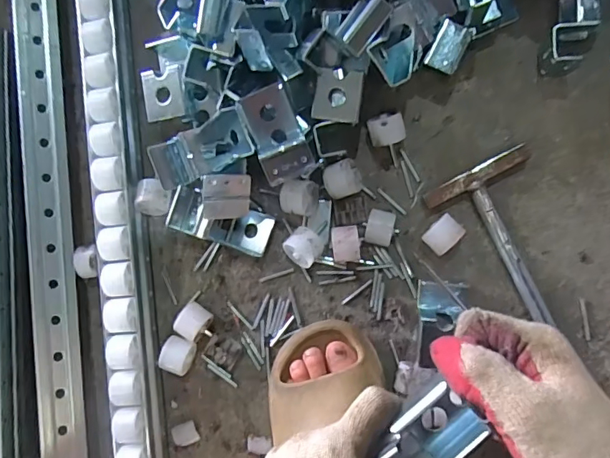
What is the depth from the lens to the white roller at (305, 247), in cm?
49.1
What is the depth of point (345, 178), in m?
0.47
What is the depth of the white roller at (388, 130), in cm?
48.8
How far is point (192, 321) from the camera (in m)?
0.49
